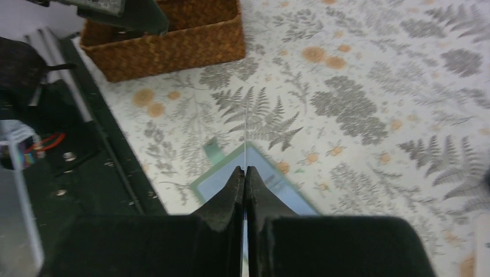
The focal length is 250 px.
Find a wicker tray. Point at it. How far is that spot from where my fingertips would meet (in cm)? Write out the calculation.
Where the fingertips would meet: pixel (246, 172), depth ≈ 14.9 cm
Wicker tray: pixel (203, 41), depth ≈ 39.8 cm
Ahead = object depth - fingertip depth = 39.8 - 14.9 = 24.9 cm
Right of the fingertips ≈ -7.0 cm
Down from the fingertips ≈ -17.7 cm
Total distance = √(ahead² + right² + down²) = √(24.9² + (-7.0)² + (-17.7)²) = 31.3 cm
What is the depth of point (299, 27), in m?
0.471
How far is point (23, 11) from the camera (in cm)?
53.0
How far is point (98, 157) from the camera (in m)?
0.375
